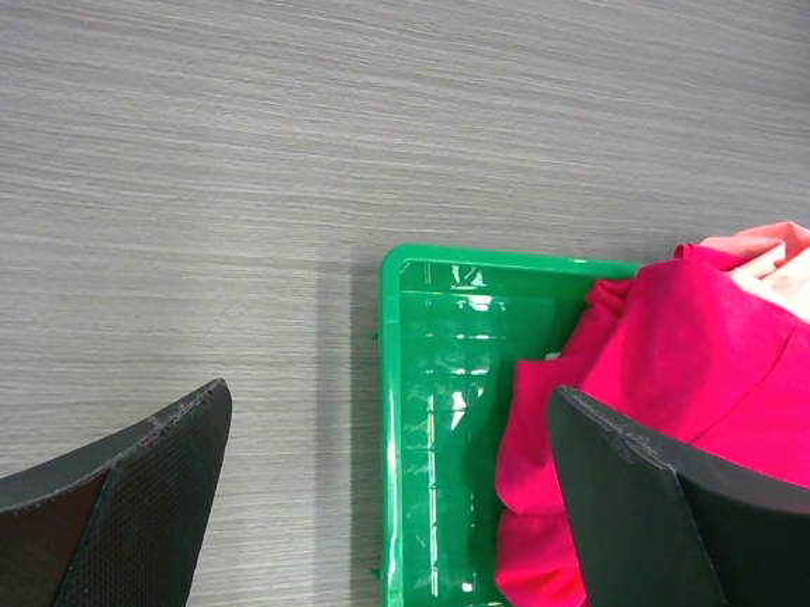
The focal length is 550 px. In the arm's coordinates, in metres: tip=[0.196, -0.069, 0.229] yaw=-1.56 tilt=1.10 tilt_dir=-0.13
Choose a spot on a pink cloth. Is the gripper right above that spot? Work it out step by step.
Pink cloth: pixel (712, 366)
Spot straight below the gripper: (306, 422)
Gap right in the image ≈ 0.192 m
Gap up in the image ≈ 0.026 m
Image right, in the arm's axes = (cos(yaw), sin(yaw)) = (cos(-1.56), sin(-1.56)) = (0.011, -1.000)
Image up, in the arm's axes = (-sin(yaw), cos(yaw)) = (1.000, 0.011)
Move = gap right · image right + gap up · image up = 0.192 · (0.011, -1.000) + 0.026 · (1.000, 0.011) = (0.028, -0.192) m
New position = tip + move = (0.196, -0.069) + (0.028, -0.192) = (0.224, -0.261) m
Distance to move = √(0.028² + (-0.192)²) = 0.194 m
Lined up (within 0.02 m)? 0.194 ≥ 0.02, so no
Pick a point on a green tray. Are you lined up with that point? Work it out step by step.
Green tray: pixel (463, 311)
Spot straight below the gripper: (306, 422)
Gap right in the image ≈ 0.108 m
Gap up in the image ≈ 0.080 m
Image right, in the arm's axes = (cos(yaw), sin(yaw)) = (cos(-1.56), sin(-1.56)) = (0.011, -1.000)
Image up, in the arm's axes = (-sin(yaw), cos(yaw)) = (1.000, 0.011)
Move = gap right · image right + gap up · image up = 0.108 · (0.011, -1.000) + 0.080 · (1.000, 0.011) = (0.081, -0.107) m
New position = tip + move = (0.196, -0.069) + (0.081, -0.107) = (0.277, -0.176) m
Distance to move = √(0.081² + (-0.107)²) = 0.134 m
Lined up (within 0.02 m)? 0.134 ≥ 0.02, so no
